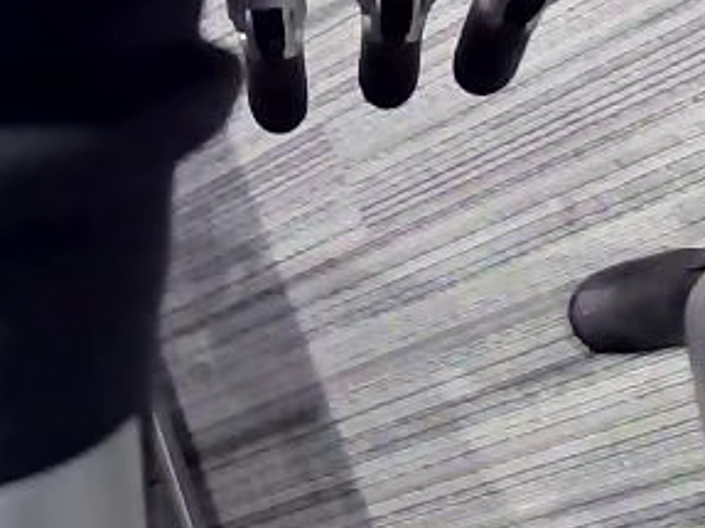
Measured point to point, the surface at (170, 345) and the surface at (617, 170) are 17.1 in apart.
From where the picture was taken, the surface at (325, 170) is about 26.5 in away.
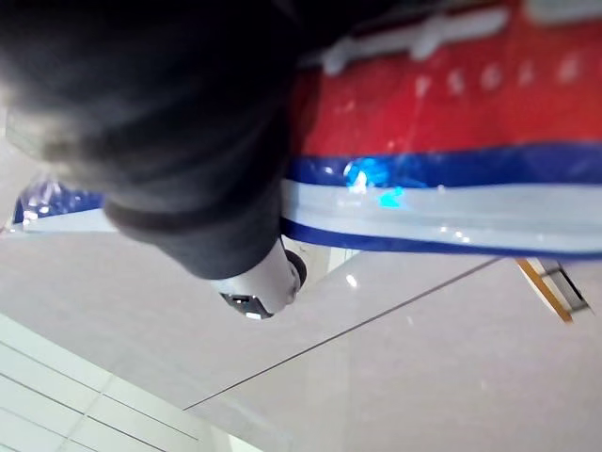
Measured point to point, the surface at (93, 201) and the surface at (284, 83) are 3.0 in apart.
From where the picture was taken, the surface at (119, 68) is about 1.5 in away.
